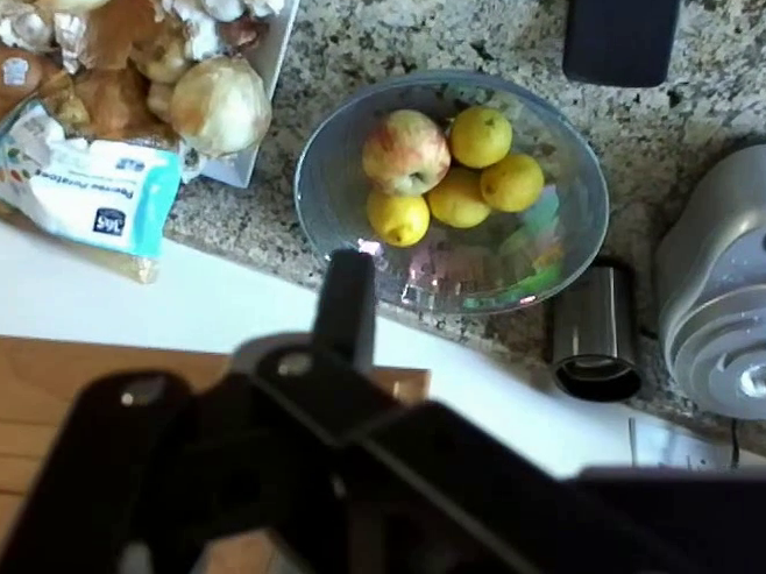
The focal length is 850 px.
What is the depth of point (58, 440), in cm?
10.0
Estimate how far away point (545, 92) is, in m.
0.828
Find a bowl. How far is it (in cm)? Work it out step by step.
Location: (484, 269)
Edge pixels: (295, 192), (607, 192)
Span in pixels = 607 - 295 = 312 px
Physical span ~ 29.2 cm
Distance from the camera = focal length * physical span / span in pixels = 850 * 29.2 / 312 = 79.6 cm
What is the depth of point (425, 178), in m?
0.816
